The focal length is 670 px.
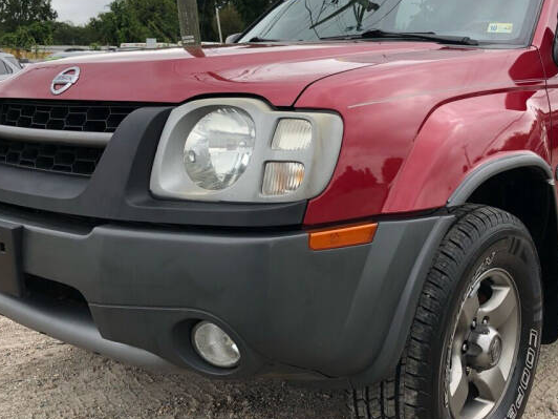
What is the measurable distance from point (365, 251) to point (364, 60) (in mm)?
632

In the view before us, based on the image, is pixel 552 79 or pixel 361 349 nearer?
pixel 361 349

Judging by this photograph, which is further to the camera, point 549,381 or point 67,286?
point 549,381

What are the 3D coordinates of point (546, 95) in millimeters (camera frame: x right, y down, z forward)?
(973, -415, 2368)

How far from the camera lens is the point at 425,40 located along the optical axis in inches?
99.6

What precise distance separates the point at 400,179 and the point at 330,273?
12.2 inches

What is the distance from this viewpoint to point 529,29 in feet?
8.05

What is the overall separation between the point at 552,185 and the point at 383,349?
1006 mm

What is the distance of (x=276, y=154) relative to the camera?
1650mm

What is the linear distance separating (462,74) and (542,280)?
3.09ft

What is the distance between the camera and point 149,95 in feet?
6.05

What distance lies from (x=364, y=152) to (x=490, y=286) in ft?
2.54

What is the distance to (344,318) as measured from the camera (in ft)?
5.46

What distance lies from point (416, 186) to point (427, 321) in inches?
14.5

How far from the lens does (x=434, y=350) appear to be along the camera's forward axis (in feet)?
5.95

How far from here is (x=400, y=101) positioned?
1.79m

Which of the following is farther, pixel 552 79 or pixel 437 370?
pixel 552 79

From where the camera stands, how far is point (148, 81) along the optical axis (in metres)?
1.88

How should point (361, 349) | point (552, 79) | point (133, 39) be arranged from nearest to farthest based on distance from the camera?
point (361, 349), point (552, 79), point (133, 39)

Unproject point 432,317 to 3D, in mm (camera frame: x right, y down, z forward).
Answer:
(413, 291, 1797)

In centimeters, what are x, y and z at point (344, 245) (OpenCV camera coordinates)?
(16, 9, 166)

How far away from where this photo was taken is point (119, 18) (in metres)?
57.6

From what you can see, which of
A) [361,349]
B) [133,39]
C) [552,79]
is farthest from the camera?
[133,39]
